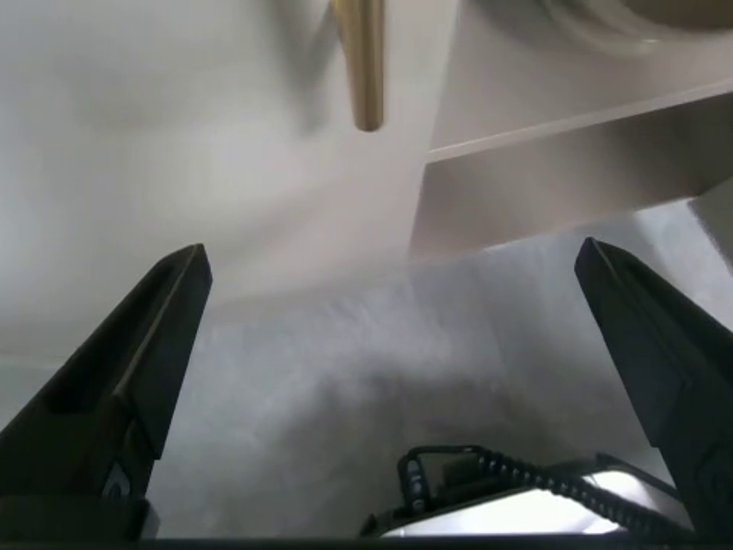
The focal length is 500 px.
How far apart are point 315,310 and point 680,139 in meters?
0.548

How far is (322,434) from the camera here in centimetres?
71.0

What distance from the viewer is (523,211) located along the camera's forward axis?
0.661 m

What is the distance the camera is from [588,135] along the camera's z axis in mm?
675

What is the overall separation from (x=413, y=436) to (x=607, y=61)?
52.8 centimetres

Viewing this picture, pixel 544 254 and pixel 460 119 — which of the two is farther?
pixel 544 254

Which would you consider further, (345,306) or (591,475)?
(345,306)

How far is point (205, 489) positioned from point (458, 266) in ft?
1.604

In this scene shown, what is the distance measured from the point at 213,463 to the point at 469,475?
390 millimetres

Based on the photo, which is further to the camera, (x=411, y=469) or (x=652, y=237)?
(x=652, y=237)

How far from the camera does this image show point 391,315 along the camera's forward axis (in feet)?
2.448

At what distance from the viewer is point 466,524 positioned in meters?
0.457

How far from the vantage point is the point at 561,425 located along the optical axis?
0.719 metres

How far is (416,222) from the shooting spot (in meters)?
0.658

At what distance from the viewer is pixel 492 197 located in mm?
662

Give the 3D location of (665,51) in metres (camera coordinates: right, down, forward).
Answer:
(0.228, -0.171, 0.383)

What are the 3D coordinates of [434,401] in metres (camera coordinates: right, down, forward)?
(0.098, 0.183, 0.724)

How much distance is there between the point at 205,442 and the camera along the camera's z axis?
2.308ft

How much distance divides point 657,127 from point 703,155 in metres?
0.068

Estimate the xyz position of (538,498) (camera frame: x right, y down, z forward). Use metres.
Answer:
(0.155, 0.202, 0.448)

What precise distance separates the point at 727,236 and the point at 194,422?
759 mm
